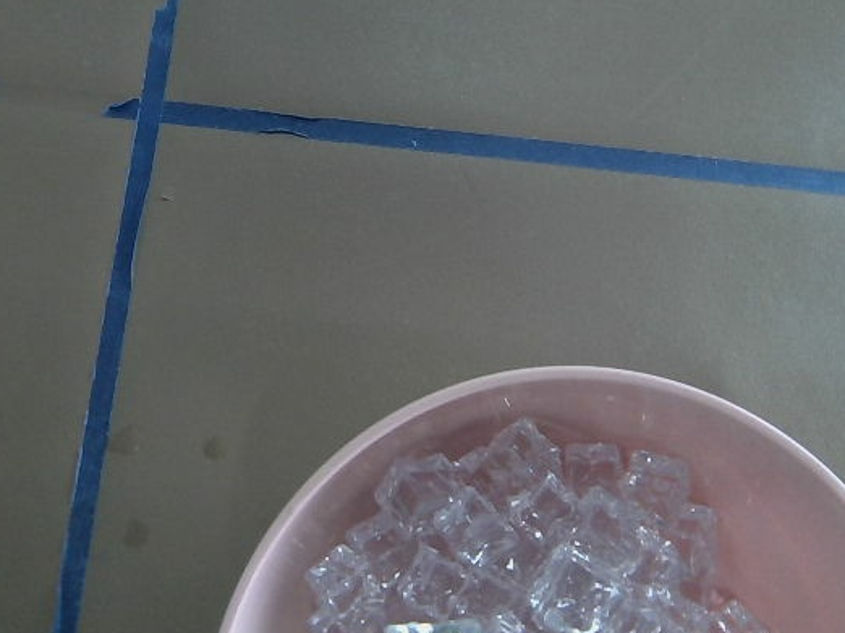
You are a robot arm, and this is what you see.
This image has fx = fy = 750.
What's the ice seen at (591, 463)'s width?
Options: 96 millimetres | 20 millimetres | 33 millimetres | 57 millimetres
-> 20 millimetres
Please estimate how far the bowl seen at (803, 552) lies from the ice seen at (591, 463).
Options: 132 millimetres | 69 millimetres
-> 69 millimetres
